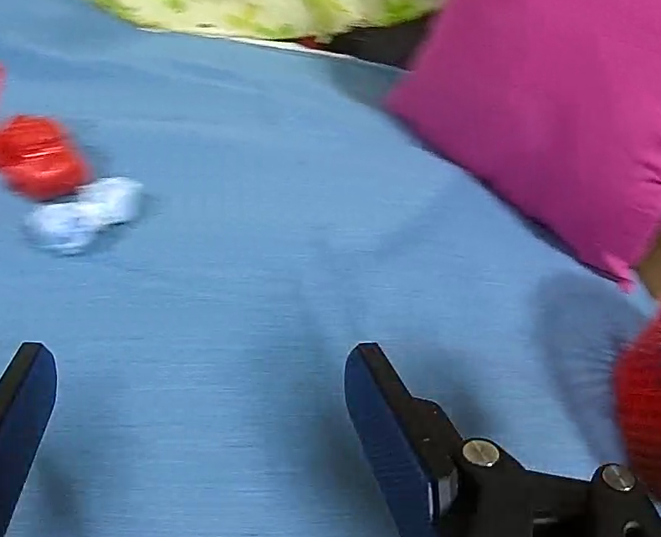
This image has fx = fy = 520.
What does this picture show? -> A robot gripper's black and blue fingers reach over a blue fabric surface with a magenta pillow, a shiny red crumpled item, a pale blue and white crumpled item and a few partly visible things at the edges.
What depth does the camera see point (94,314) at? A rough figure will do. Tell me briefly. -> Depth: 29 centimeters.
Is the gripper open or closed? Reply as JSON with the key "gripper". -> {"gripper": "open"}
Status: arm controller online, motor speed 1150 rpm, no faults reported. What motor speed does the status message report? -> The reported motor speed is 1150 rpm.
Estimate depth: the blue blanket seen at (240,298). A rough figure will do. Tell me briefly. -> 34 centimeters.
